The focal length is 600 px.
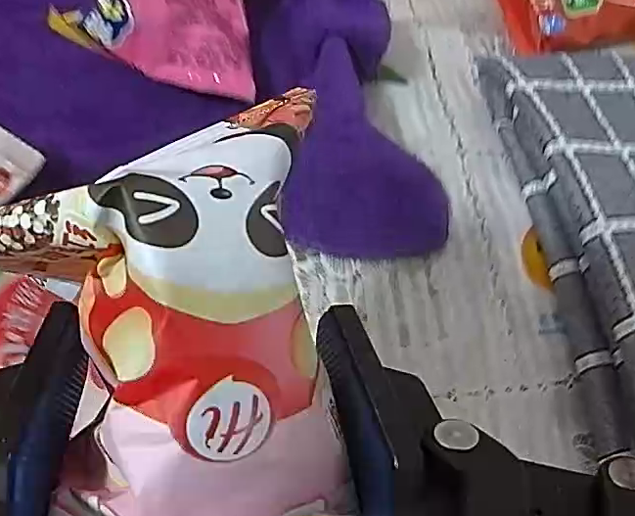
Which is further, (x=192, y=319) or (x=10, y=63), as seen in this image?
(x=10, y=63)

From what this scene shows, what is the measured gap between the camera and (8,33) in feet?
0.983

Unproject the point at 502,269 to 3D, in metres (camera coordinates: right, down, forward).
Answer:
(0.083, 0.007, 0.260)

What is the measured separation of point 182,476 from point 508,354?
0.189 metres

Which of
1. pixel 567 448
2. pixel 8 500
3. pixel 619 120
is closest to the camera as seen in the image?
pixel 8 500

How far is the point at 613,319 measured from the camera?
0.220 meters

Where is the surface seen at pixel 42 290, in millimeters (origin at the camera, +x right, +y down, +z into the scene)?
(-95, 13, 195)

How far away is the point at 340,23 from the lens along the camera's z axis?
10.90 inches

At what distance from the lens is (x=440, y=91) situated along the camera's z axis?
0.316m

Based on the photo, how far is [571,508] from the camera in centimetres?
7.7

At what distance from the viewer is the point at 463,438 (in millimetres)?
84

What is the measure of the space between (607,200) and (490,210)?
5.7cm

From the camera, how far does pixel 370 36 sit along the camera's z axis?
0.904 feet

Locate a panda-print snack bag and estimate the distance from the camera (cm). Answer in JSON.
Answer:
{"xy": [211, 311], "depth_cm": 7.9}

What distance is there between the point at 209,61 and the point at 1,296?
146mm

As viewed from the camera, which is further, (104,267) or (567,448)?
(567,448)

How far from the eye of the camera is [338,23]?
0.909ft

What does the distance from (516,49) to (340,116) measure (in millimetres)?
152
